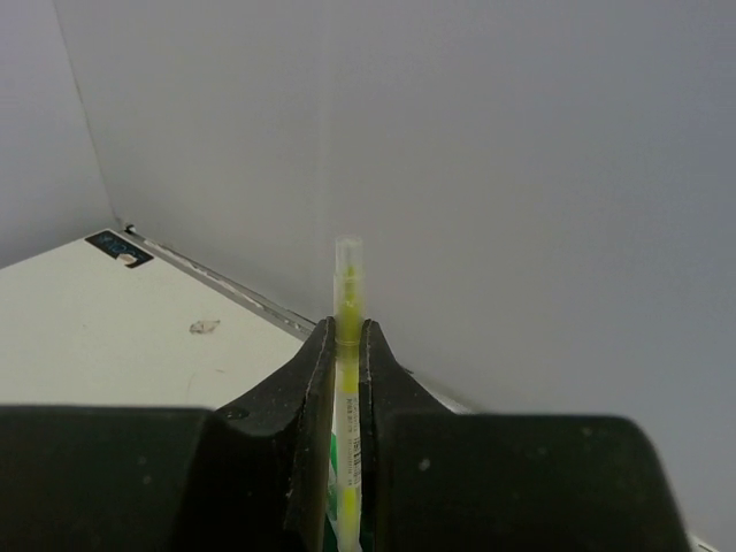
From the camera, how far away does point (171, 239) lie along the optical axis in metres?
0.626

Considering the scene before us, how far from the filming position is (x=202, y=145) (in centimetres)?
50.2

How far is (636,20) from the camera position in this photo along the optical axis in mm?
241

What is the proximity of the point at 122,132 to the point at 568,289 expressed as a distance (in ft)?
1.829

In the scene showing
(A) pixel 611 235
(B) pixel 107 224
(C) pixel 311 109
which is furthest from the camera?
(B) pixel 107 224

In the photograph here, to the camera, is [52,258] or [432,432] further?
[52,258]

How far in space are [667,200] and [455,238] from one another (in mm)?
152

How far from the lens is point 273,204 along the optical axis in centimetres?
48.3

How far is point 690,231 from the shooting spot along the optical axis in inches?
10.77

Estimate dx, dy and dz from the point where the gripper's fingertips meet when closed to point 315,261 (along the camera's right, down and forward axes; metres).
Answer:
(-0.051, -0.040, 0.341)

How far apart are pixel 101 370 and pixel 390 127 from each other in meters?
0.349

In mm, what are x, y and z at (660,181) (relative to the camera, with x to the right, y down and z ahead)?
(177, -62, 270)

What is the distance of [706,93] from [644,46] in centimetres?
4.1

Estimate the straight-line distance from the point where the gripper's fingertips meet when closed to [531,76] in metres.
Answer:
0.228

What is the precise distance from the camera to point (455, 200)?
361 mm

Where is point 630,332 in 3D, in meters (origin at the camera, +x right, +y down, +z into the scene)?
(0.191, 0.037, 0.326)

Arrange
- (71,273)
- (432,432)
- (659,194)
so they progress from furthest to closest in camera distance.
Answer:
(71,273) → (659,194) → (432,432)

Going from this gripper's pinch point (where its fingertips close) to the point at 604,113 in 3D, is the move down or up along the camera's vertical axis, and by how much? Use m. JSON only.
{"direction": "up", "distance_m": 0.119}

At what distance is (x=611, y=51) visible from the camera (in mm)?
253

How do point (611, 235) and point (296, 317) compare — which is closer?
point (611, 235)

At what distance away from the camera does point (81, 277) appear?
0.540 metres

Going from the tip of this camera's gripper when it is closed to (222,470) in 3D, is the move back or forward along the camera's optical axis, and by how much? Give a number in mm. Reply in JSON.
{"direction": "back", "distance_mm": 115}

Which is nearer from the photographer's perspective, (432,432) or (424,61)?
(432,432)

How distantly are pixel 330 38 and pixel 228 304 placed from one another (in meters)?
0.303

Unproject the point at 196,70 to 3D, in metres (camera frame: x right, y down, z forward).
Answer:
(-0.175, -0.215, 0.452)

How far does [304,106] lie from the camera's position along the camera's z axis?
1.310 feet

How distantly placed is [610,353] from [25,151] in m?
0.686
